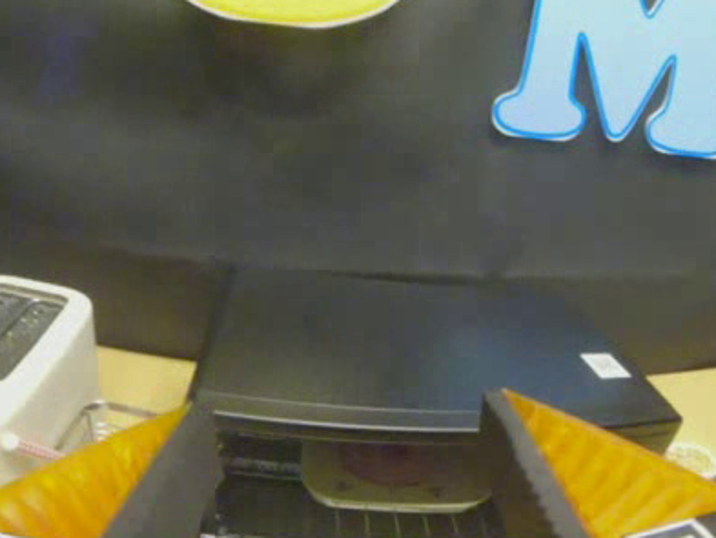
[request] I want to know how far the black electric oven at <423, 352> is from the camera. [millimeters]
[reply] roughly 446 millimeters
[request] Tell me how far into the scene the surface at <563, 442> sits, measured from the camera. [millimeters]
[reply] roughly 128 millimeters
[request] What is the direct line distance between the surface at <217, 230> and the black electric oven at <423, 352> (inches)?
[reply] roughly 11.9 inches
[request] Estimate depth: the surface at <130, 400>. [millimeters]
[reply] roughly 614 millimeters
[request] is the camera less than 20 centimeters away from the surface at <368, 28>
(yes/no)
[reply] no
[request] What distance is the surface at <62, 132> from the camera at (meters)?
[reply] roughly 0.560 meters
